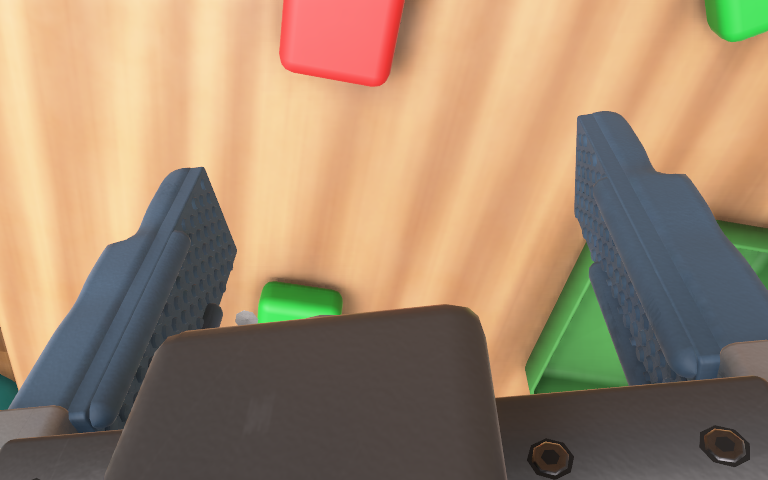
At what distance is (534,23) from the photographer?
0.308 meters

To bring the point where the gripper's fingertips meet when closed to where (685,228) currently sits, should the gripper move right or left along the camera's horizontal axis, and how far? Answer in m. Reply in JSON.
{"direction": "right", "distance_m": 0.049}

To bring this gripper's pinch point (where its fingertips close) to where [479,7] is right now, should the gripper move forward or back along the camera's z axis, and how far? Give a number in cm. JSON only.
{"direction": "forward", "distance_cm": 14.6}

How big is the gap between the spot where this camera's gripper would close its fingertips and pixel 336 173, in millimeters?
211

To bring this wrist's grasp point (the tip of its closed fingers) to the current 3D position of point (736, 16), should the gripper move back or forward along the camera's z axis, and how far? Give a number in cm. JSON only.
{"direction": "forward", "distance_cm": 12.0}

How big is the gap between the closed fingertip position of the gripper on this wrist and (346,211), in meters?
0.225

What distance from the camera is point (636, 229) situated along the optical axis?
0.109 metres

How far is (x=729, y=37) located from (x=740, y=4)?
0.016 meters

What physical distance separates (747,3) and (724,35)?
0.017 meters

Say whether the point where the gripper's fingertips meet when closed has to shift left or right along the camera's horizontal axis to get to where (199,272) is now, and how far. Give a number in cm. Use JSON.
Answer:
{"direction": "left", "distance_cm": 4.5}

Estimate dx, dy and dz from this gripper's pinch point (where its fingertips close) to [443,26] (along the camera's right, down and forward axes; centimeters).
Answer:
(2.8, -9.4, 15.2)

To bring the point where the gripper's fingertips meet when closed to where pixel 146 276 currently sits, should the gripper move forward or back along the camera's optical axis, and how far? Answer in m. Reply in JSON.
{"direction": "back", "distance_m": 0.036}

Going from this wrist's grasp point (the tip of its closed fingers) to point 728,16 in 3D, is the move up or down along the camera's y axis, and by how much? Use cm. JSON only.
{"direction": "up", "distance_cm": 8.8}

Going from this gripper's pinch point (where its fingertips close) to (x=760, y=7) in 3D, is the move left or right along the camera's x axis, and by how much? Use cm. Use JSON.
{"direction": "right", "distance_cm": 16.5}

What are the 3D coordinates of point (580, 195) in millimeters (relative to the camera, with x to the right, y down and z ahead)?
(48, -11, 150)

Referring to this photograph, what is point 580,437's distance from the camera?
6.7 centimetres

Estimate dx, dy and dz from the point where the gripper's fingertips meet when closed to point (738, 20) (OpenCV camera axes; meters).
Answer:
(0.158, -0.086, 0.121)

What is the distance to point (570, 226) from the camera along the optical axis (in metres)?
0.385

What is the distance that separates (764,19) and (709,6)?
0.024 metres

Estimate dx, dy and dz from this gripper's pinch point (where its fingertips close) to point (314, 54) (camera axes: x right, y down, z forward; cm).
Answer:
(-3.5, -7.4, 13.4)
